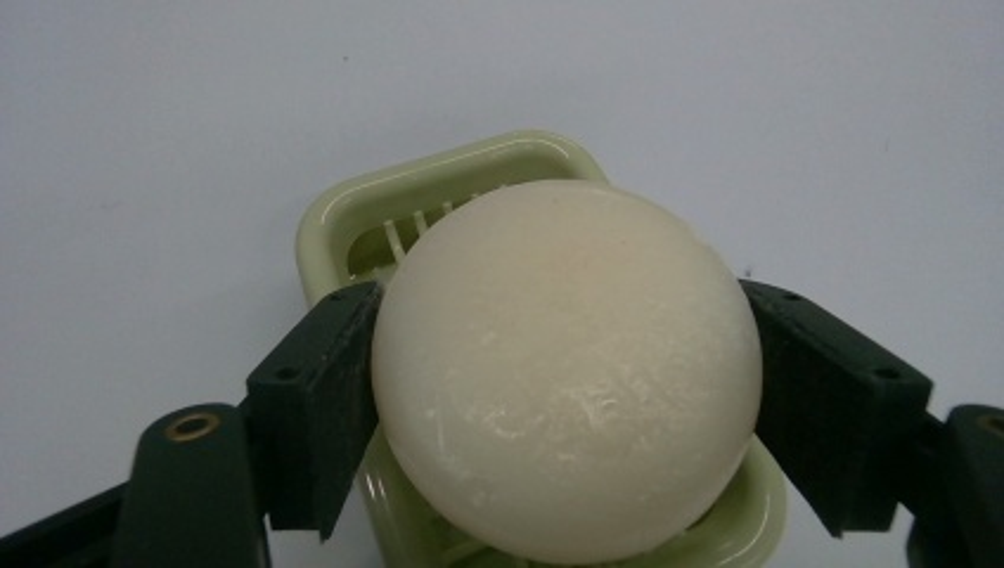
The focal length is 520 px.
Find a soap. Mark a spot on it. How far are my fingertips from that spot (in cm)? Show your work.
Where the fingertips would meet: at (546, 318), depth ~ 11.4 cm
Soap: at (564, 370), depth ~ 7.1 cm
Forward = object depth - fingertip depth = 7.1 - 11.4 = -4.3 cm
Right of the fingertips ~ -0.1 cm
Down from the fingertips ~ 0.4 cm
Total distance = sqrt(forward**2 + right**2 + down**2) = sqrt((-4.3)**2 + (-0.1)**2 + 0.4**2) = 4.3 cm
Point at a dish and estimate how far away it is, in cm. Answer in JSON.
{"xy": [358, 226], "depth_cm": 14.1}
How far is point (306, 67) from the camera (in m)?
0.199
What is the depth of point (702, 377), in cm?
7.3
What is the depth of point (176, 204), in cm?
16.8
